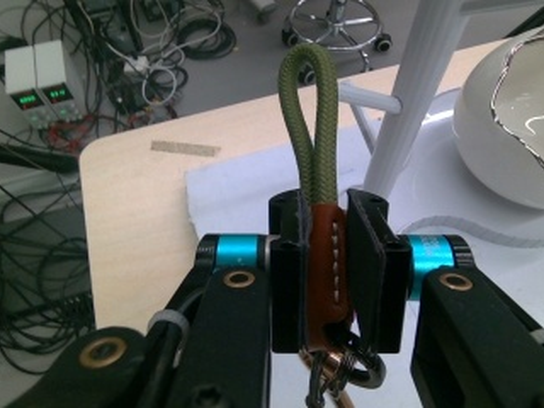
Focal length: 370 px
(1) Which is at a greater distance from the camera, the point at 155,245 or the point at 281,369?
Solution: the point at 155,245
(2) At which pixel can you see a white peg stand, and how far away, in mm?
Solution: 419,92, 167 millimeters
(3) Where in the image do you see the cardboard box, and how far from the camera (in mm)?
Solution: There isn't a cardboard box in this view.
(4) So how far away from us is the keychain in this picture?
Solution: 98 millimeters
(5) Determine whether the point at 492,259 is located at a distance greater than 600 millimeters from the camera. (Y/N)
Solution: N
